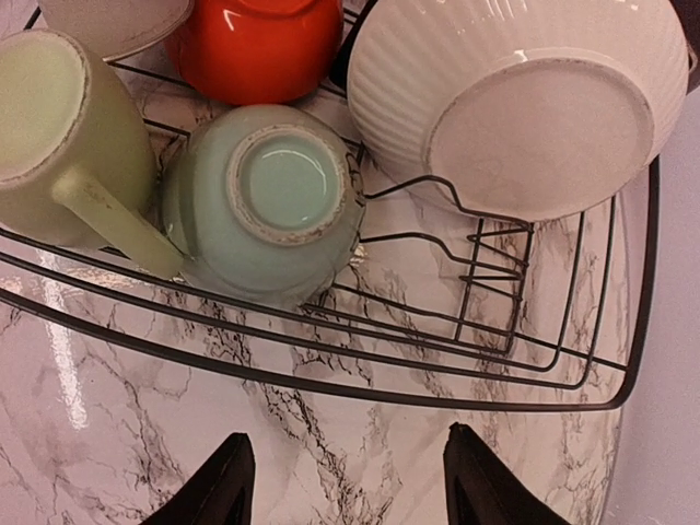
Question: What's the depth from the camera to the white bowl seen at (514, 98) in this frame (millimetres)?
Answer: 137

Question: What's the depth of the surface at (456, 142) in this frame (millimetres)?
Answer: 165

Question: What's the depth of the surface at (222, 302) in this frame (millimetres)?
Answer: 217

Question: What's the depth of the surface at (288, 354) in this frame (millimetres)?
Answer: 234

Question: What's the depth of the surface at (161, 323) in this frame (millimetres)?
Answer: 209

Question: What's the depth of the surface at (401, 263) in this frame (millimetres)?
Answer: 260

